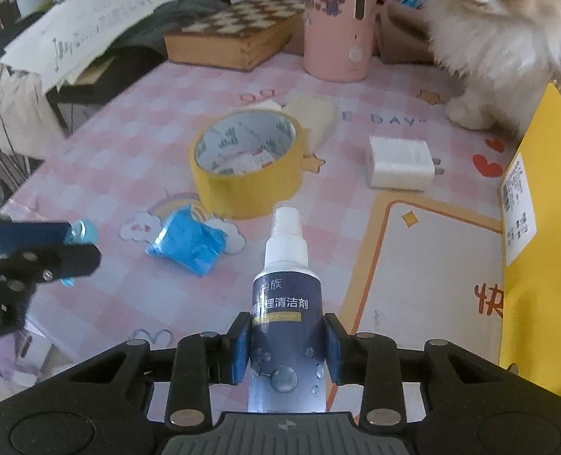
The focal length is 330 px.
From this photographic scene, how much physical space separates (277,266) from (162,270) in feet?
0.397

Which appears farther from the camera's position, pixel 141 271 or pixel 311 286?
pixel 141 271

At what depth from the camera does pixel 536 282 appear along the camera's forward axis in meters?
0.157

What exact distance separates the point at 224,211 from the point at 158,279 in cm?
7.0

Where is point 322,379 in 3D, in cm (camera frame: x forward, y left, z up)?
(11.7, -1.6, -5.8)

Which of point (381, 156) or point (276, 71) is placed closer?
point (381, 156)

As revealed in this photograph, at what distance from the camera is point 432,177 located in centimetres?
24.6

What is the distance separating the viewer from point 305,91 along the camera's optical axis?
1.202ft

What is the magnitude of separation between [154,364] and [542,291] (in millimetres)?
196

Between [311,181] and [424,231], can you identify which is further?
[311,181]

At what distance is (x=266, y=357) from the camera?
11.6 cm

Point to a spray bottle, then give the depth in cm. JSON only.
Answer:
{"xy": [286, 296], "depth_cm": 12.7}

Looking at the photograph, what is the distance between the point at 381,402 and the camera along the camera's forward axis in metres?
0.060

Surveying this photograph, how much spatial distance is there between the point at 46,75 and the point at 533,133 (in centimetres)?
70.8

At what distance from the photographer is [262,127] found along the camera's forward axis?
27.7cm

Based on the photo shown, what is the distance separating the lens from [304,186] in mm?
270

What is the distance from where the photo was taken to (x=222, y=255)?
233mm

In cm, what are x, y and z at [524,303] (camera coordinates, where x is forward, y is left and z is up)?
(16.5, -15.3, -4.6)
